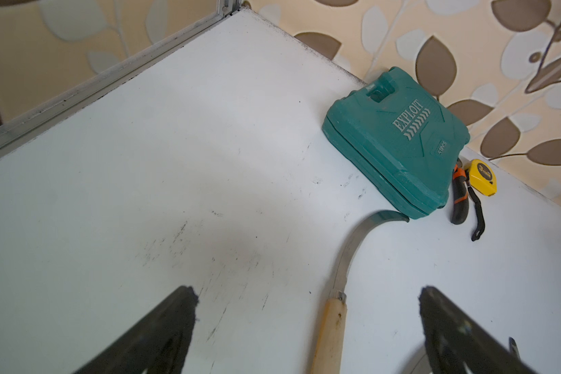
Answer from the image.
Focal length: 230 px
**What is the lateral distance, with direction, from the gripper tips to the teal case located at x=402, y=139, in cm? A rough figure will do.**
Maybe 14 centimetres to the right.

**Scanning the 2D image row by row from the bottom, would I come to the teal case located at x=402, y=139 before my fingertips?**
No.

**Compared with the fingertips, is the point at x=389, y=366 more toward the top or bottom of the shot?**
The point at x=389, y=366 is nearer the bottom of the shot than the fingertips.

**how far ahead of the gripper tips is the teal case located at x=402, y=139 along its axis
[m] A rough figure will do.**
0.25 metres.

